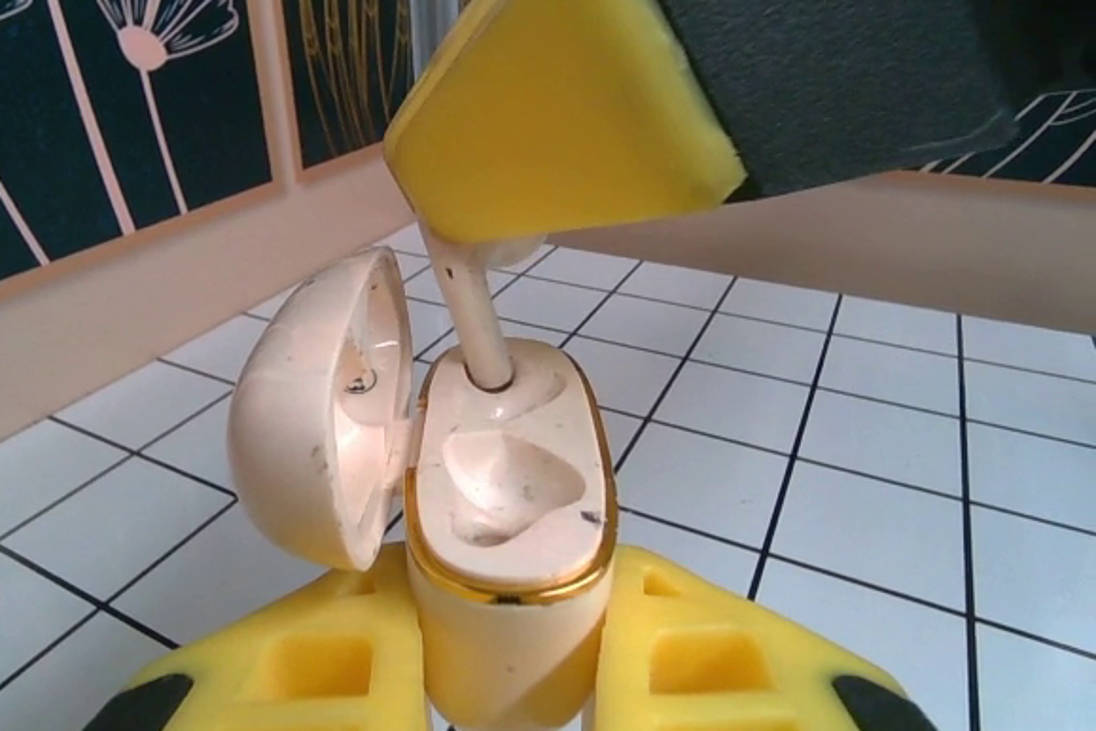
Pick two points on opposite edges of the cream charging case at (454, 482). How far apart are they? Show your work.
Real size ≈ 4.6 cm
Edge pixels: (282, 309), (599, 629)
Apparent size = √((599 - 282)² + (629 - 309)²) = 450 px
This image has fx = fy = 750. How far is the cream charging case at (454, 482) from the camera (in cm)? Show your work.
Distance from the camera = focal length · real size / apparent size = 750 · 4.6 / 450 = 7.7 cm
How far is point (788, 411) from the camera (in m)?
0.545
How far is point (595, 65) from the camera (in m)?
0.076
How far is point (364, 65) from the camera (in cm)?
80.7
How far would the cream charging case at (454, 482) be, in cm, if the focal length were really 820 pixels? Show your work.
Distance from the camera = focal length · real size / apparent size = 820 · 4.6 / 450 = 8.4 cm
